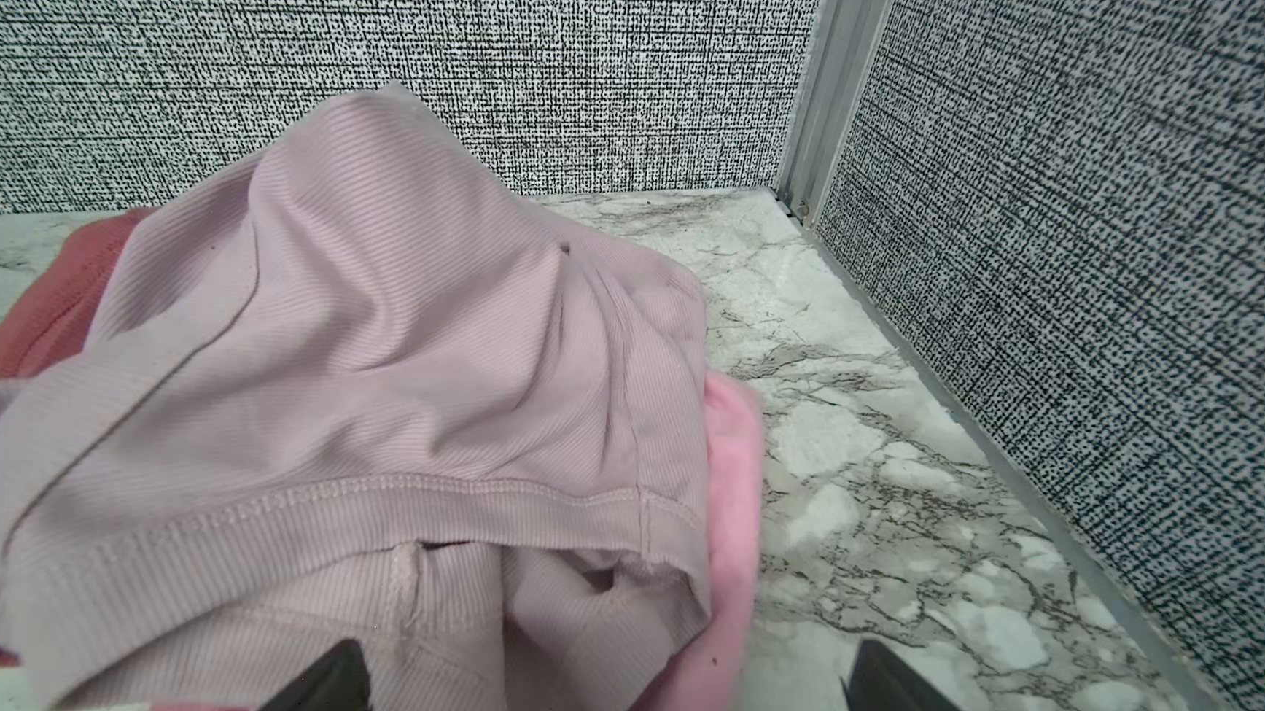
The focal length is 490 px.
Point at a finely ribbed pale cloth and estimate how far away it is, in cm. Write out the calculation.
Location: (368, 424)
Edges: (96, 313), (657, 672)
Apparent size = √((657 − 96)² + (672 − 313)²) = 666 px
Physical size ≈ 19.7 cm
Distance = focal length × physical size ÷ apparent size = 490 × 19.7 ÷ 666 = 14.5 cm
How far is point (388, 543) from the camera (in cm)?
13.7
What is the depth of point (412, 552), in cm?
13.8
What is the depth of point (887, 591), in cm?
18.9
